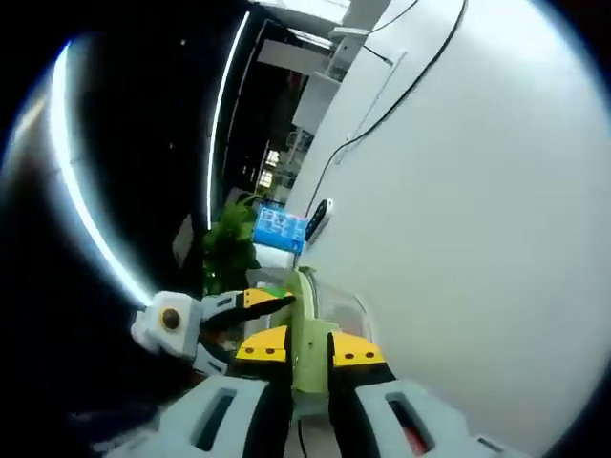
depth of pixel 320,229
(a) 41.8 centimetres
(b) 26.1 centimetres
a
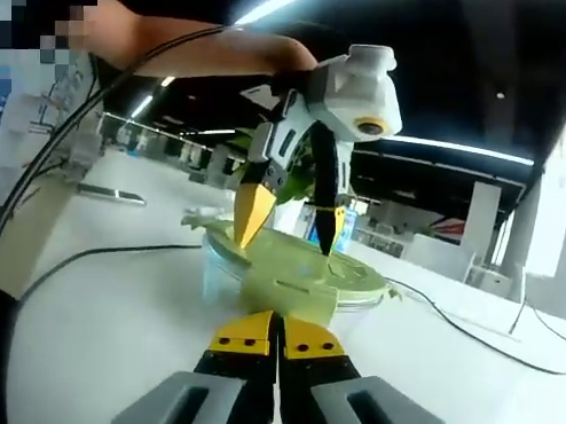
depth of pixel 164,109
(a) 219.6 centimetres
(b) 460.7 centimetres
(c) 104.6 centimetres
b
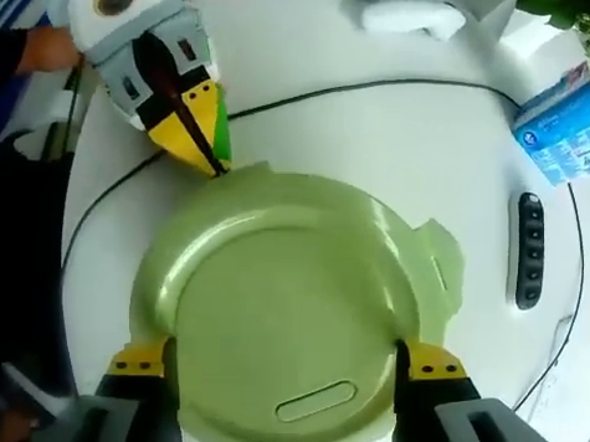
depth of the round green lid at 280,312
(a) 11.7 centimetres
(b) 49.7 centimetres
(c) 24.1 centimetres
a
